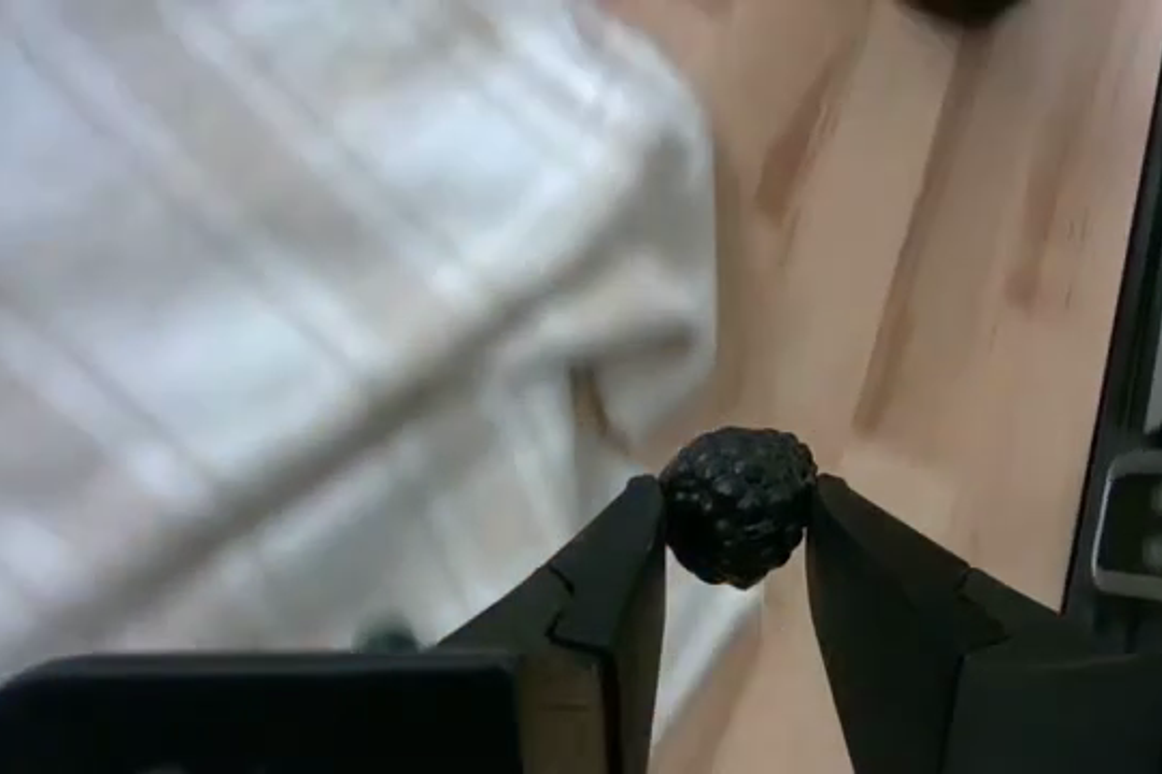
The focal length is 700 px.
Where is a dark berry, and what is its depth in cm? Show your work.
Position in the image: (739, 504)
Edge pixels: (731, 585), (741, 428)
Size in the image = sqrt((741 - 731)^2 + (585 - 428)^2) = 157 px
Actual size: about 2.3 cm
Distance = focal length * actual size / size in the image = 700 * 2.3 / 157 = 10.3 cm
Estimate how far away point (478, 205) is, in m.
0.188
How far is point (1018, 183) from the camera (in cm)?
27.2
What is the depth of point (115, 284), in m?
0.164
